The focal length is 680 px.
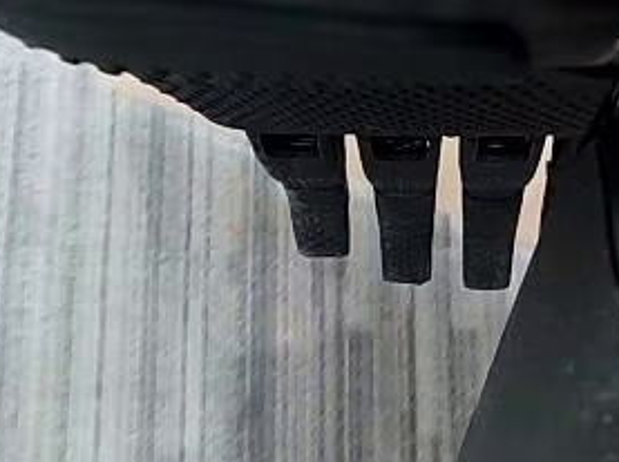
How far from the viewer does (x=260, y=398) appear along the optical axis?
0.586 metres

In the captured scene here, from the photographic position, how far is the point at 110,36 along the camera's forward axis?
63 mm

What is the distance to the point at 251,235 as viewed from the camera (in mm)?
614

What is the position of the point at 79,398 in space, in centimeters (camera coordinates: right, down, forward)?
(-17.2, 13.1, 58.2)

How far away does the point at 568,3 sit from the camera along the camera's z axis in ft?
0.161

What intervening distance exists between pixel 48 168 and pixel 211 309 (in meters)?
0.171

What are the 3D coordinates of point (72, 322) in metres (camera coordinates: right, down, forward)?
(-0.179, 0.073, 0.594)

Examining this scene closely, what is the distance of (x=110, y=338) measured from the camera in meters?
0.593

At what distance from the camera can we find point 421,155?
130mm

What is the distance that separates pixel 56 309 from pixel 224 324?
0.125 m

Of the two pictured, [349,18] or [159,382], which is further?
[159,382]

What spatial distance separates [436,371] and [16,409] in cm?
32.7

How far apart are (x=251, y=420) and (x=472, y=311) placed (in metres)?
0.211

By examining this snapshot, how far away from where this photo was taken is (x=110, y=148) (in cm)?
62.4

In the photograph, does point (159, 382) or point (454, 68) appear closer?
point (454, 68)

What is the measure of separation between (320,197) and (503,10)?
11.1cm

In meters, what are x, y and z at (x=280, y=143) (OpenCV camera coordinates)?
(-0.005, -0.016, 0.131)

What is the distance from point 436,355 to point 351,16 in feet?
1.869

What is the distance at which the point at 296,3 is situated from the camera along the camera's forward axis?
0.053 metres

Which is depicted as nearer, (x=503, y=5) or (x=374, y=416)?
(x=503, y=5)

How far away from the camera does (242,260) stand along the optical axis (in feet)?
1.999
